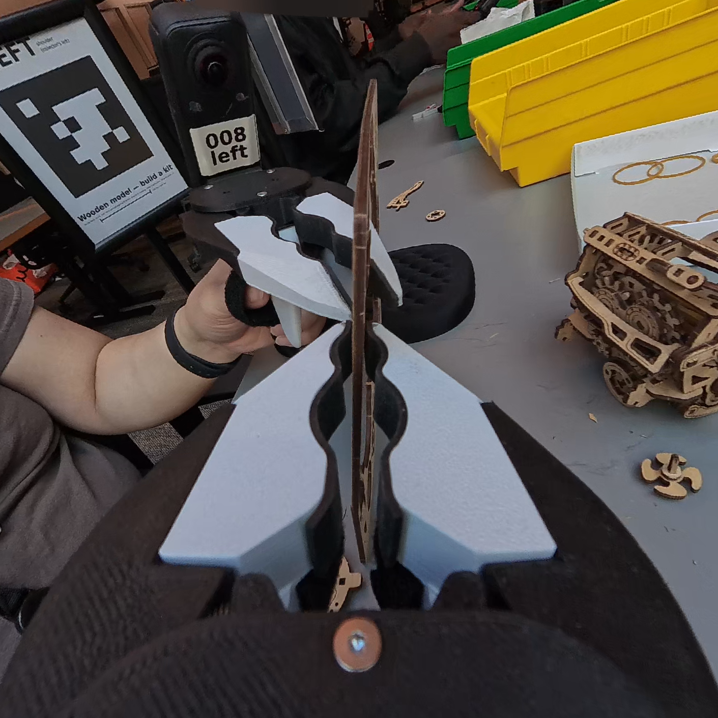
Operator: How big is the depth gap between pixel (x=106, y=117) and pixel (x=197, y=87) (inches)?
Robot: Roughly 18 inches
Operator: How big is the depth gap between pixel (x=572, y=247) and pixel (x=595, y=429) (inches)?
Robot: Roughly 5 inches
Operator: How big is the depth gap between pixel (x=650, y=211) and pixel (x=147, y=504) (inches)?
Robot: Roughly 10 inches
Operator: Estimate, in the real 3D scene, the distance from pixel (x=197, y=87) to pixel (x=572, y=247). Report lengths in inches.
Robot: Roughly 12 inches
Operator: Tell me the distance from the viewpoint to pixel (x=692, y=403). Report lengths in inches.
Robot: Roughly 7 inches
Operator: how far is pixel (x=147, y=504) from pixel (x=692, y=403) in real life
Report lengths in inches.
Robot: Roughly 9 inches
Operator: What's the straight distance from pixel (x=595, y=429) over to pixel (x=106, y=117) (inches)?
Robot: Roughly 32 inches
